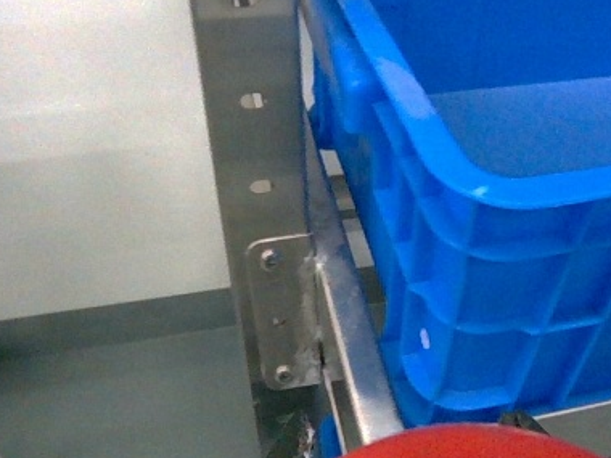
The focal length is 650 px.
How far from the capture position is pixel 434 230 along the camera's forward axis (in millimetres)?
235

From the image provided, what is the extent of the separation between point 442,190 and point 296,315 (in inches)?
8.14

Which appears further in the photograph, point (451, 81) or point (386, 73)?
point (451, 81)

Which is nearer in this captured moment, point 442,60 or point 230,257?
point 230,257

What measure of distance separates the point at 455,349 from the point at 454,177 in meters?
0.092

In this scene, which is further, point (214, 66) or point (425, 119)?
point (214, 66)

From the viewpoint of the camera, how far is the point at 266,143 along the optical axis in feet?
1.171

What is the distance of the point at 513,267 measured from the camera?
0.773 feet

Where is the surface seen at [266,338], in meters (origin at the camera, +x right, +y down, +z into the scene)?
(-0.026, 0.073, 0.430)

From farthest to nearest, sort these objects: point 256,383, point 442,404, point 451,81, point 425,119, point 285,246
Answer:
1. point 451,81
2. point 256,383
3. point 285,246
4. point 442,404
5. point 425,119

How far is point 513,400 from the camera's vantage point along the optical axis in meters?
0.296

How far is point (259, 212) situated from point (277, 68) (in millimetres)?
86

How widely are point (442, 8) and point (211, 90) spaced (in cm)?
23.2

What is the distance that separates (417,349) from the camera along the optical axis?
312mm

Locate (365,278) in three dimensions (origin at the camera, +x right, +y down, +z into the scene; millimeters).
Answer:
(38, 32, 410)

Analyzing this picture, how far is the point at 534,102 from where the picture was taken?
53.3 centimetres

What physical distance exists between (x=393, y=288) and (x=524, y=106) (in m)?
0.273

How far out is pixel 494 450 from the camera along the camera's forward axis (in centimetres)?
5.8

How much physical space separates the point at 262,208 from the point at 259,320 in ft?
0.269

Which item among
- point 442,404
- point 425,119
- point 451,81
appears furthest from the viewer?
point 451,81

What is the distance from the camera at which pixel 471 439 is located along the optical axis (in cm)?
6.4

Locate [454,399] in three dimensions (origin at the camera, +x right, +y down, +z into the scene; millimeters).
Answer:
(69, 79, 293)

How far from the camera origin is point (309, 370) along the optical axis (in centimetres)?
44.8
